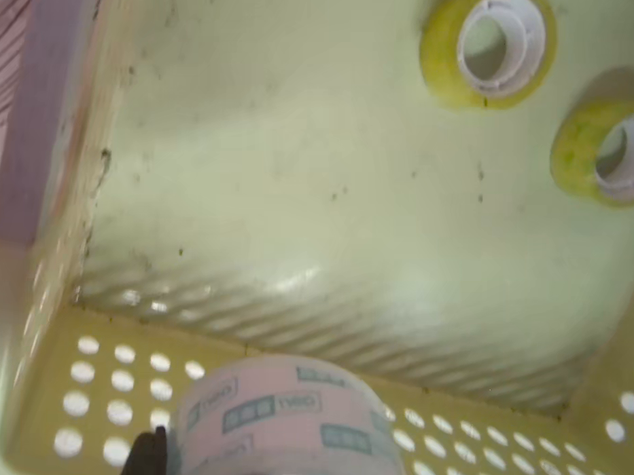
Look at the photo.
**Question:** What's the camera's distance to the surface at column 167, row 295, in m?
**Answer:** 0.192 m

**Question:** Need depth of the surface at column 630, row 405 from the camera. Answer in m.
**Answer:** 0.264 m

**Question:** Quick one: the surface at column 584, row 469 or the surface at column 408, row 15, which is farther out from the camera?
**Answer:** the surface at column 584, row 469

**Question:** the surface at column 598, row 379 vs the surface at column 524, row 171, which is further away
**Answer:** the surface at column 598, row 379

**Question:** camera to the surface at column 599, row 393 distance pls
Answer in m.
**Answer:** 0.278 m

